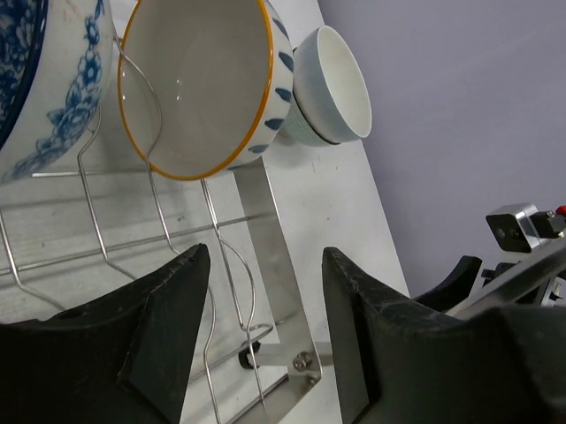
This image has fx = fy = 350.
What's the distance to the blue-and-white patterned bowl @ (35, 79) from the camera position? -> about 3.4in
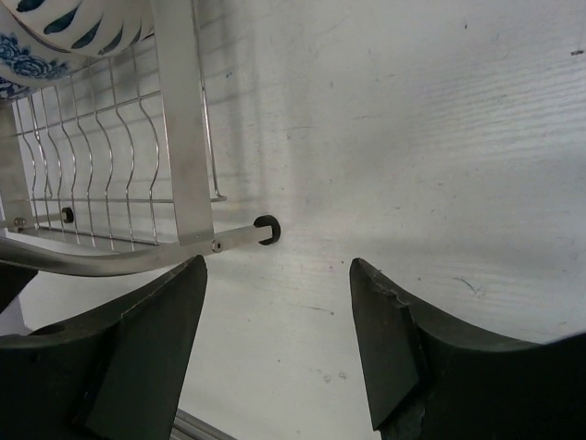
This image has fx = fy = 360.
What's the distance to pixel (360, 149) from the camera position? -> about 9.1in
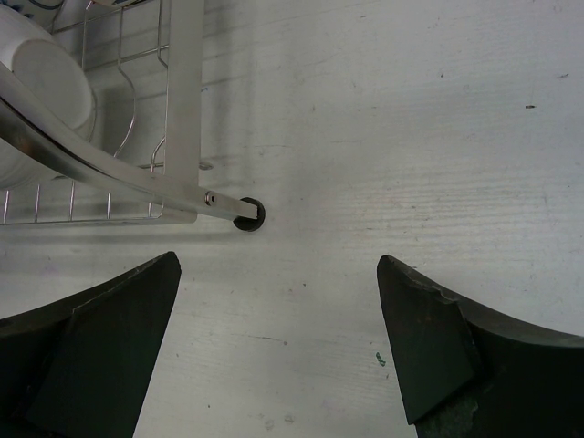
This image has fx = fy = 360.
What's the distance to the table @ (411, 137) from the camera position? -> about 8.6in
